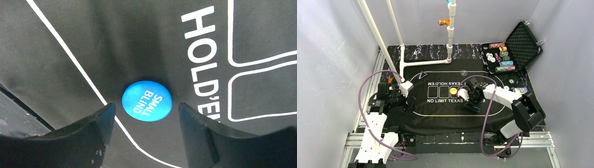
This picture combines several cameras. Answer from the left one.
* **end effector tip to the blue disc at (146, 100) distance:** 5 mm.
